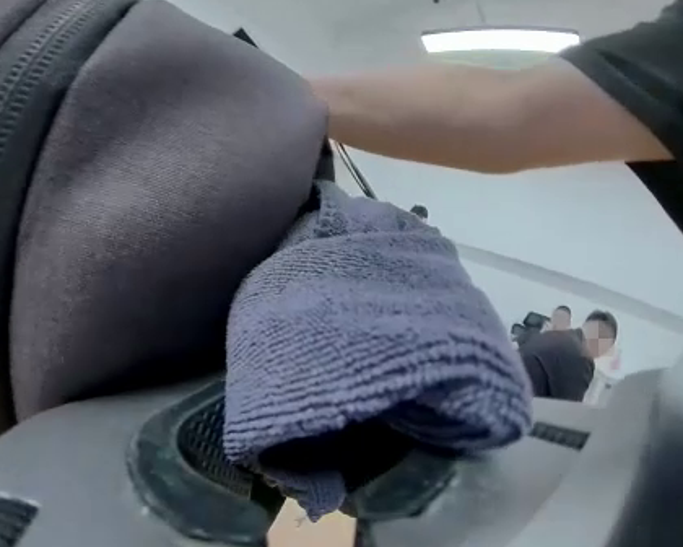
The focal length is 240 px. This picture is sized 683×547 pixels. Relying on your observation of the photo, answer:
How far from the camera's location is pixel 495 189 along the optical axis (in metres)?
2.68

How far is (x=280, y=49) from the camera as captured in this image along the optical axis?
172.8 centimetres

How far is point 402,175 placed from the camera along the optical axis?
10.446ft

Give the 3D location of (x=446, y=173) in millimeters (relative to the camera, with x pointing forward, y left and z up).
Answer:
(2924, -1358, 1211)

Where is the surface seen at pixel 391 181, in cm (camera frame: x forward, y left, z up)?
(326.0, -70.9, 123.6)

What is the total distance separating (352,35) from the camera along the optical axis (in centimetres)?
204.2

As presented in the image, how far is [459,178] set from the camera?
9.384ft

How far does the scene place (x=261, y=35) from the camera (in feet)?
4.96

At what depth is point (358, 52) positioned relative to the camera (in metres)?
2.22

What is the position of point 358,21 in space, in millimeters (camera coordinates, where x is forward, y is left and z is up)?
(1900, -341, 2672)

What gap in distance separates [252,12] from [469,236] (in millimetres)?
3264

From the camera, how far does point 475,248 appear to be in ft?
9.40

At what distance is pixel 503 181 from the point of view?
8.615ft
